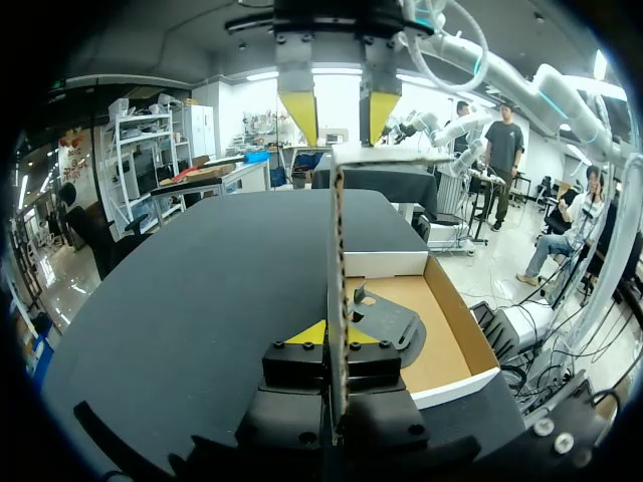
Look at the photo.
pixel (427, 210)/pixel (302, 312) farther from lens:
Pixel (427, 210)
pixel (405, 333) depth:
206 mm
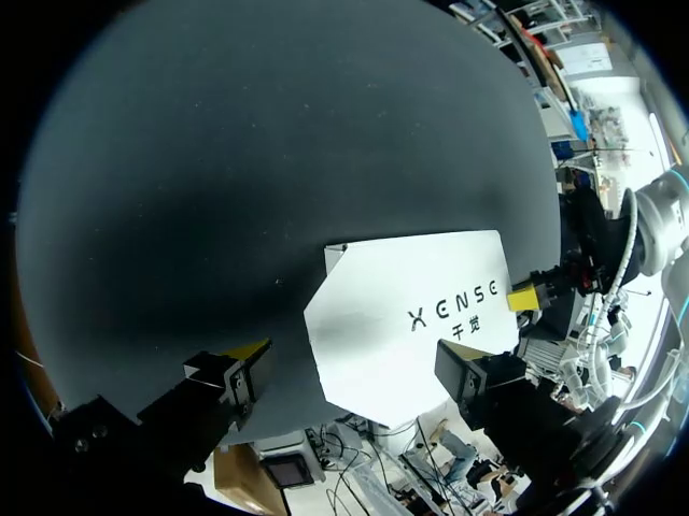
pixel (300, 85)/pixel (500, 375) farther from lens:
Pixel (300, 85)
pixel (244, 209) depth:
160 mm
